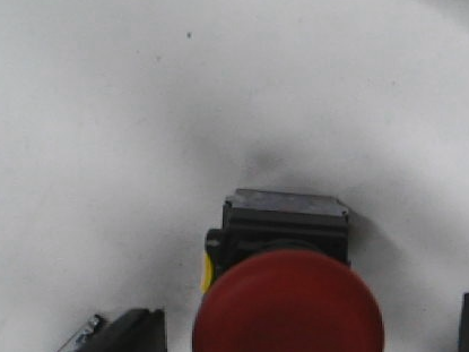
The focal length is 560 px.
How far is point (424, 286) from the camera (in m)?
0.190
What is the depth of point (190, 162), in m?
0.174
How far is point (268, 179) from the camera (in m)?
0.177
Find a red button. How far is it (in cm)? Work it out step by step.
Location: (287, 342)
Edges: (192, 340), (383, 340)
Size in pixels = 383 - 192 = 191 px
Physical size ≈ 3.8 cm
Depth = focal length * physical size / size in pixels = 560 * 3.8 / 191 = 11.1 cm
